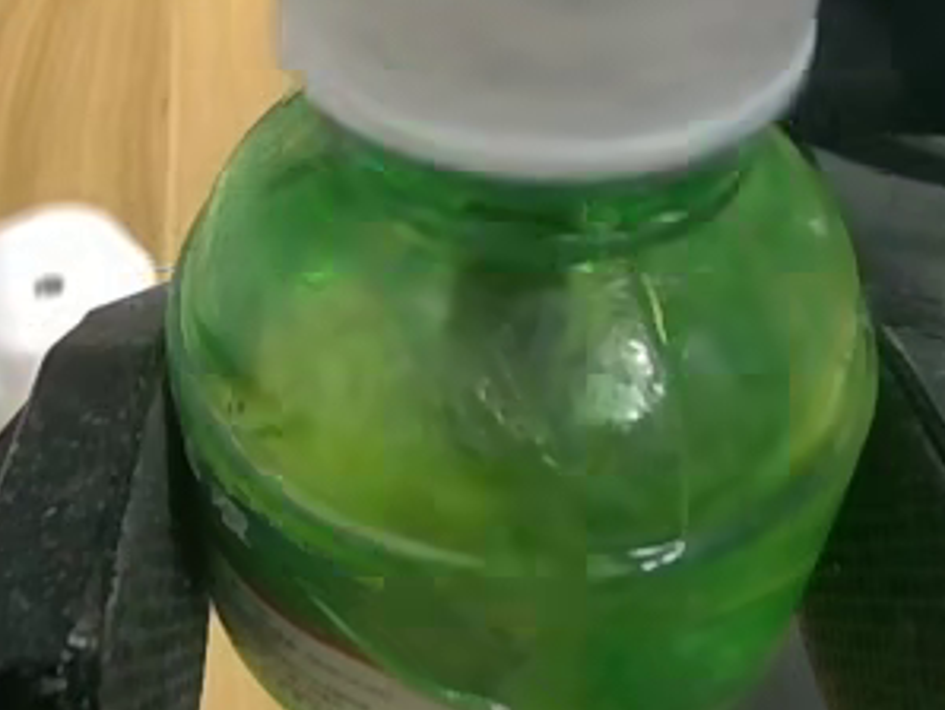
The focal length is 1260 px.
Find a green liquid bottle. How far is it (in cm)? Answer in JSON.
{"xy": [527, 435], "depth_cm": 6.3}
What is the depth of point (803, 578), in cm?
7.3
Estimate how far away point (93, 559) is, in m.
0.063
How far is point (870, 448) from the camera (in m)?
0.076
